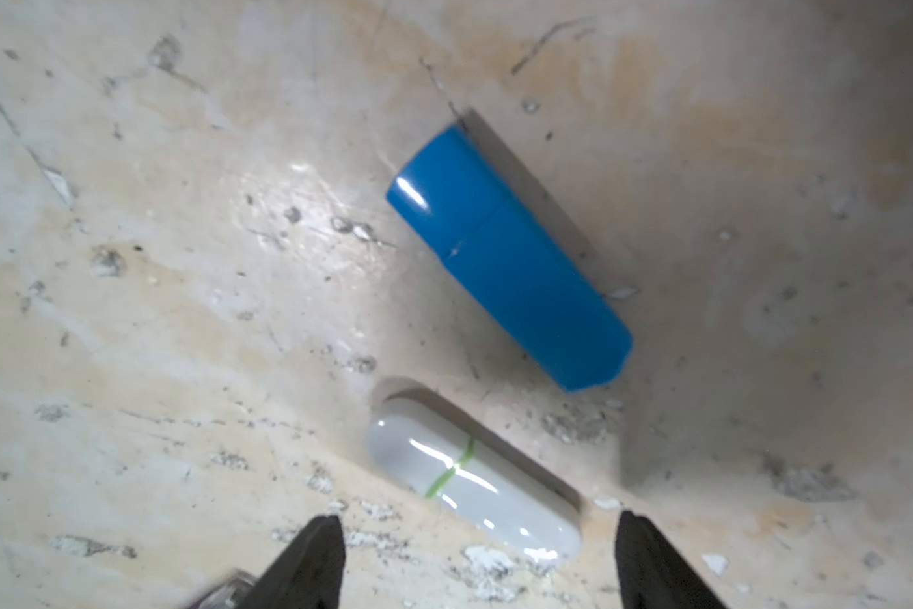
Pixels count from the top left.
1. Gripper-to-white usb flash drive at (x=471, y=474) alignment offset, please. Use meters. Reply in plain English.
You point straight at the white usb flash drive at (x=471, y=474) after moving 0.002 meters right and 0.011 meters up.
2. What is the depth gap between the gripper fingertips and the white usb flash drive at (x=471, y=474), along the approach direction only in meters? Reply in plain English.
The remaining forward travel before the fingers are even with the white usb flash drive at (x=471, y=474) is 0.008 meters.
